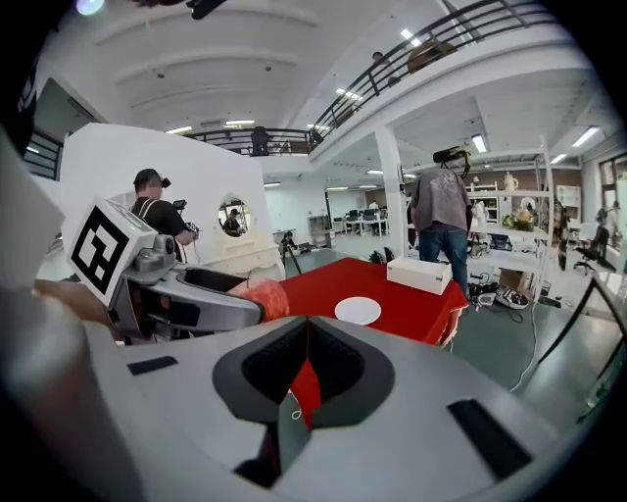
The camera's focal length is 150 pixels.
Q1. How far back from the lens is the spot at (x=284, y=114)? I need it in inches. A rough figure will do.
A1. I'd say 185 in.

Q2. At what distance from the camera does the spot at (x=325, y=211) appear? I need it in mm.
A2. 5520 mm.

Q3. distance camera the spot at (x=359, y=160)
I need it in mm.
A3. Roughly 4152 mm.

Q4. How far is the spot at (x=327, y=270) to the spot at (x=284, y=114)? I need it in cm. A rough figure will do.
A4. Estimated: 676 cm.

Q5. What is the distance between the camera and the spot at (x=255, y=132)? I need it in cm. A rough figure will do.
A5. About 334 cm.

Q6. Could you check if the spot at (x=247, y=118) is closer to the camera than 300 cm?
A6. nope

